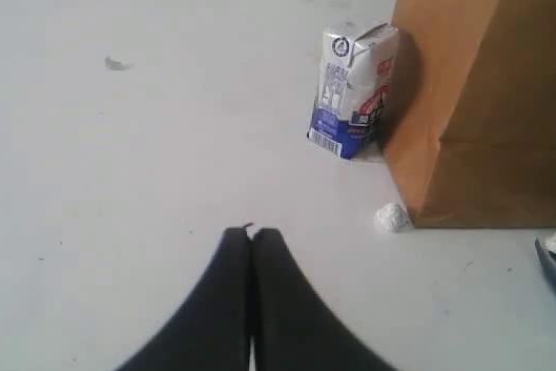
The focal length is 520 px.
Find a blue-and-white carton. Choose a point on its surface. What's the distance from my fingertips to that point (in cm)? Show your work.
Where the fingertips would meet: pixel (253, 265), depth ≈ 12.0 cm
Blue-and-white carton: pixel (357, 50), depth ≈ 34.8 cm
Forward = object depth − fingertip depth = 34.8 − 12.0 = 22.8 cm
Right of the fingertips ≈ 7.4 cm
Down from the fingertips ≈ -8.3 cm
Distance = √(forward² + right² + down²) = √(22.8² + 7.4² + (-8.3)²) = 25.4 cm
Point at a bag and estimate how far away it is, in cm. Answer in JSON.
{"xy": [481, 140], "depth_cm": 30.8}
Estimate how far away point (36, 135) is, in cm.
41.7
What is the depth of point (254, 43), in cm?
58.1
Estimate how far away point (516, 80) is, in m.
0.28
